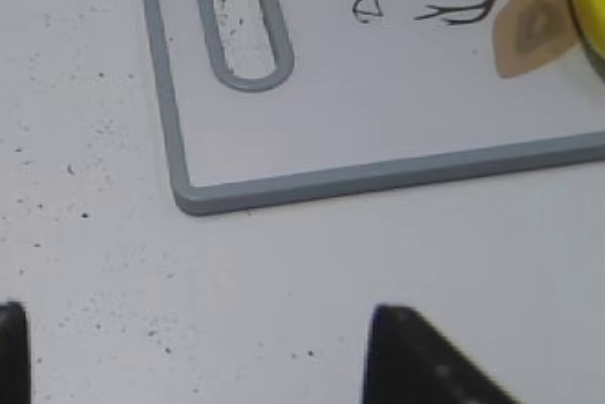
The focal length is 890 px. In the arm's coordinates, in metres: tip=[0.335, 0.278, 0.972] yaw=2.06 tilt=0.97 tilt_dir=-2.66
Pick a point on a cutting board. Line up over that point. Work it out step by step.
Cutting board: pixel (322, 134)
Going straight down, the gripper lands: below the image
Error right in the image ≈ 0.062 m
Error up in the image ≈ 0.191 m
Image right, in the arm's axes = (cos(yaw), sin(yaw)) = (cos(2.06), sin(2.06)) = (-0.470, 0.883)
Image up, in the arm's axes = (-sin(yaw), cos(yaw)) = (-0.883, -0.470)
Move = error right * image right + error up * image up = 0.062 * (-0.470, 0.883) + 0.191 * (-0.883, -0.470) = (-0.198, -0.035) m
New position = tip + move = (0.335, 0.278) + (-0.198, -0.035) = (0.137, 0.243) m
Length of the move = sqrt((-0.198)^2 + (-0.035)^2) = 0.201 m
Lined up before the move (within 0.02 m)? 0.201 >= 0.02, so no
